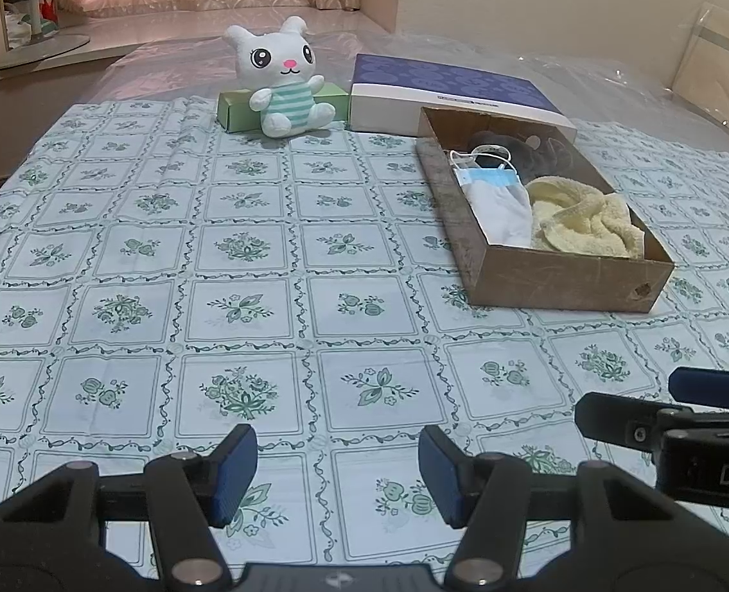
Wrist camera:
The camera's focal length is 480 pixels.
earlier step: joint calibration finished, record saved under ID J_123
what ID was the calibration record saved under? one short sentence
The calibration record was saved under ID J_123.
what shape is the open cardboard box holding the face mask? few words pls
rectangular, open-topped
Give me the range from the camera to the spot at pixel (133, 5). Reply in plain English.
Measured from the camera, the spot at pixel (133, 5) is 1.693 m away.
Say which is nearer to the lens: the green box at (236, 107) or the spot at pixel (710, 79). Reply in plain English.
In the comparison between the green box at (236, 107) and the spot at pixel (710, 79), the closer to the camera is the green box at (236, 107).
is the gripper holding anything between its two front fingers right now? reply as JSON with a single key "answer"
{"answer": "no"}
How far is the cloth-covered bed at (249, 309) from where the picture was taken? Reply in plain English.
The distance from the camera to the cloth-covered bed at (249, 309) is 0.384 m.
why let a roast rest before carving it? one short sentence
Resting lets the juices settle back into the meat so less runs out when you cut it.
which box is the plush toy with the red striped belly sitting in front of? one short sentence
The plush's belly stripes are teal and white, not red, and it's in front of the green box.
